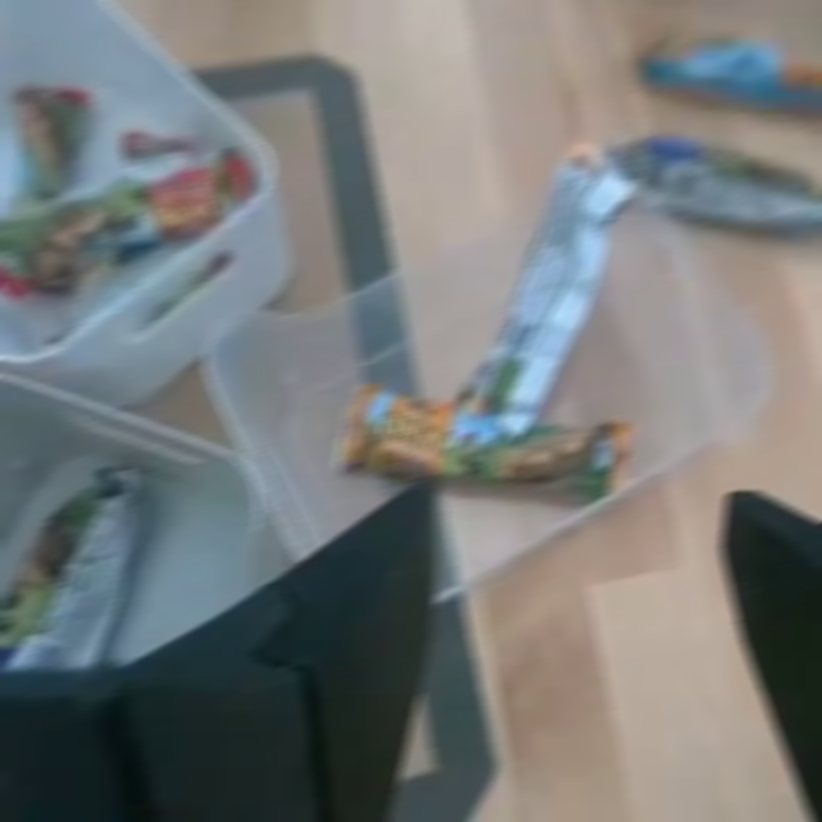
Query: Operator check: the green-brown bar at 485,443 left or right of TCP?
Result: left
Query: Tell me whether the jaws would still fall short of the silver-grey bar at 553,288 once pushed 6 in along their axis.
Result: Yes
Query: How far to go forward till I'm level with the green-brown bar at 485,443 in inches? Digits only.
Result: 8.5
